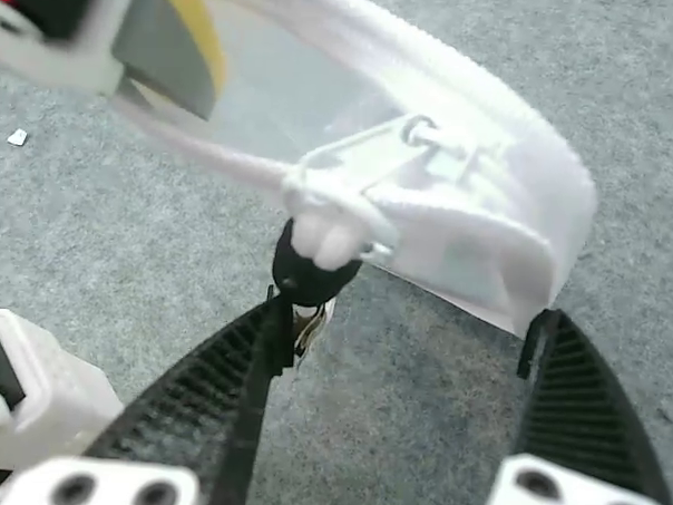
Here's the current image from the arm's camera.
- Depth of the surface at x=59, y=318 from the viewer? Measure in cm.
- About 29.4 centimeters.
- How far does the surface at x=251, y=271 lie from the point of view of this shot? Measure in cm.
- Estimated at 29.6 centimeters.
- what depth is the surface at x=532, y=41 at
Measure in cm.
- Depth: 35.7 centimeters.
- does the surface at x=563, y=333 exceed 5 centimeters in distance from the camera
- Yes
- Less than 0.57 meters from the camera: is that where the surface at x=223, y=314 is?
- Yes
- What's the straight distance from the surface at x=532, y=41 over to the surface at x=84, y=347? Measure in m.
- Somewhere around 0.352 meters.
